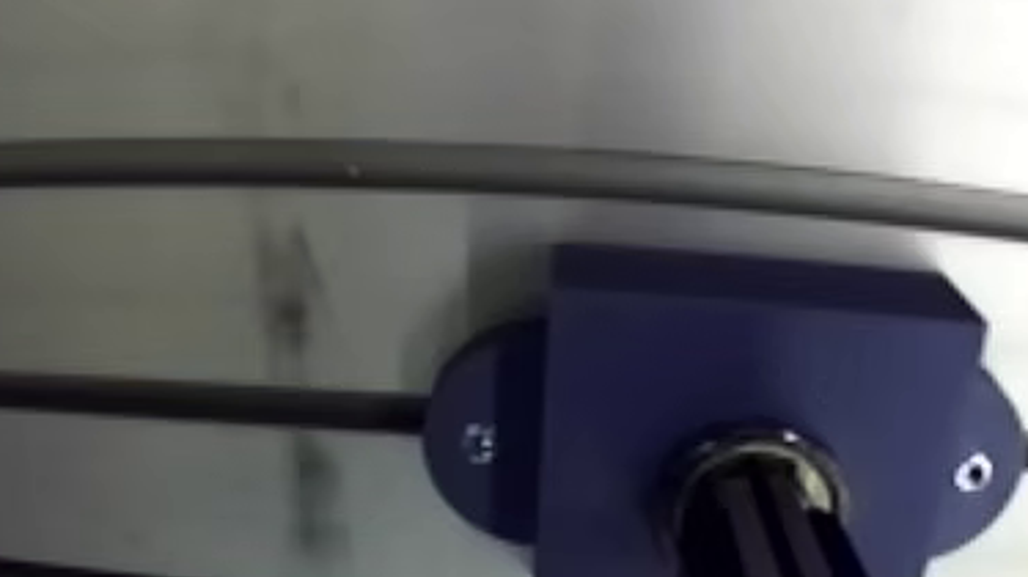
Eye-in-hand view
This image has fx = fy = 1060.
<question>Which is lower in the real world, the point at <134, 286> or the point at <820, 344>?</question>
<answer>The point at <134, 286> is lower.</answer>
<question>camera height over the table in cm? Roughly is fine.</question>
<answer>The camera is at 18 centimetres.</answer>
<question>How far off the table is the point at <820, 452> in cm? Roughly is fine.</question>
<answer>It's 3 centimetres up.</answer>
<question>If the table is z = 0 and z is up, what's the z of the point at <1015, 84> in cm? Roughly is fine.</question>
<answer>Its height is 0 centimetres.</answer>
